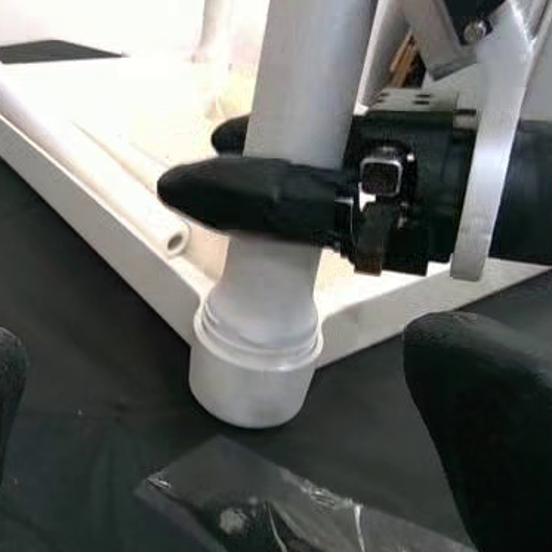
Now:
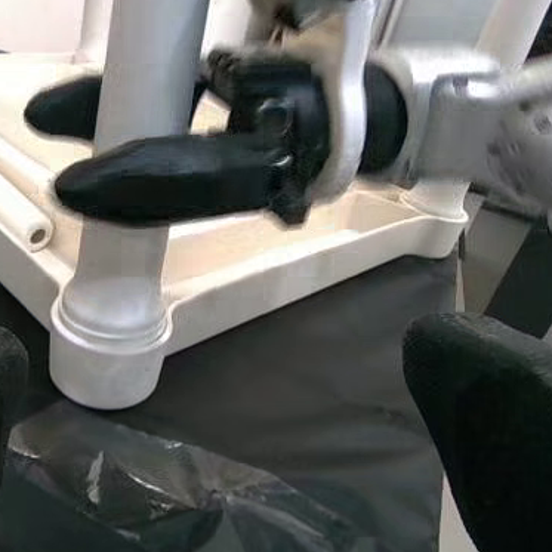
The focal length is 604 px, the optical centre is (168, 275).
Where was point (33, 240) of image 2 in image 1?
[170, 247]
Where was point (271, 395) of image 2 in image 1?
hidden
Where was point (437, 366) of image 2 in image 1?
on the gripper
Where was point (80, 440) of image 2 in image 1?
[224, 462]
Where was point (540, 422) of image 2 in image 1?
on the gripper
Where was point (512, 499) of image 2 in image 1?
on the gripper
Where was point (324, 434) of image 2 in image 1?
hidden
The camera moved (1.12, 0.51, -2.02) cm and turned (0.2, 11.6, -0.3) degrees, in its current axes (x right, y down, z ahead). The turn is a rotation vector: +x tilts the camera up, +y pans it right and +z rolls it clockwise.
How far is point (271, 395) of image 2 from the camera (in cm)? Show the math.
In image 1: hidden, so can't triangulate
Estimated depth ≈ 31.8 cm
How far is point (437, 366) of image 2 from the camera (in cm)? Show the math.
In image 1: it moves with the camera, so can't triangulate
Estimated depth ≈ 9.2 cm
